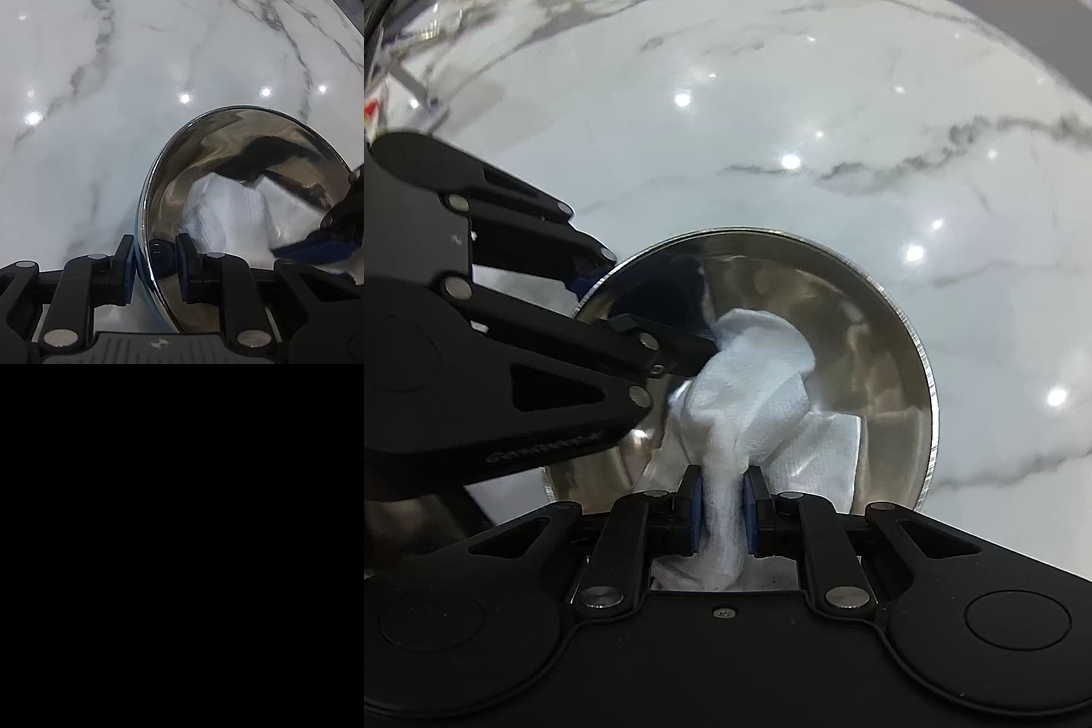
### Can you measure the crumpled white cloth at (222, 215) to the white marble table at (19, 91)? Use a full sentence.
The distance from the crumpled white cloth at (222, 215) to the white marble table at (19, 91) is 6.4 in.

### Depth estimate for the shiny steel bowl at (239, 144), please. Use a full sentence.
The camera's distance to the shiny steel bowl at (239, 144) comes out to 7.3 in.

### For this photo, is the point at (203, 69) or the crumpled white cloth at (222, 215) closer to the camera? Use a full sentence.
Depth-wise, of the point at (203, 69) and the crumpled white cloth at (222, 215), the nearer is the crumpled white cloth at (222, 215).

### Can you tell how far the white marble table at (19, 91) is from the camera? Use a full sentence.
The white marble table at (19, 91) sits 8.2 in from the camera.

